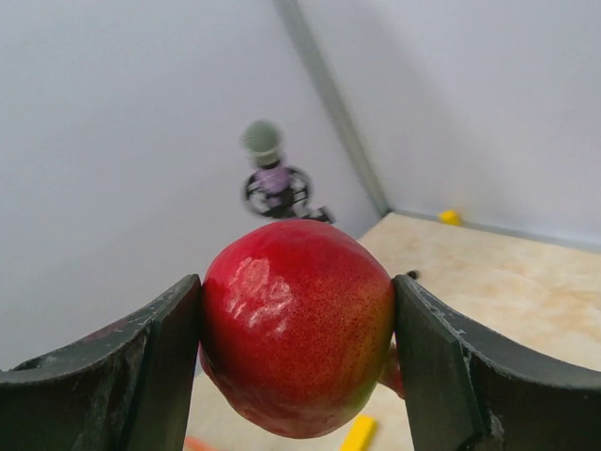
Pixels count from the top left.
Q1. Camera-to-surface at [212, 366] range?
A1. around 124 mm

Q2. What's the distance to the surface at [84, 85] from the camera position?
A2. around 635 mm

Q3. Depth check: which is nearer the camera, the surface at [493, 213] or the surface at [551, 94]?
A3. the surface at [551, 94]

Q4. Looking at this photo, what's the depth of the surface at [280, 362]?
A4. around 112 mm

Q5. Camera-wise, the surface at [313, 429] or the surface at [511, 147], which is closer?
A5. the surface at [313, 429]

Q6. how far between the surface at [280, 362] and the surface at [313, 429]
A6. around 27 mm

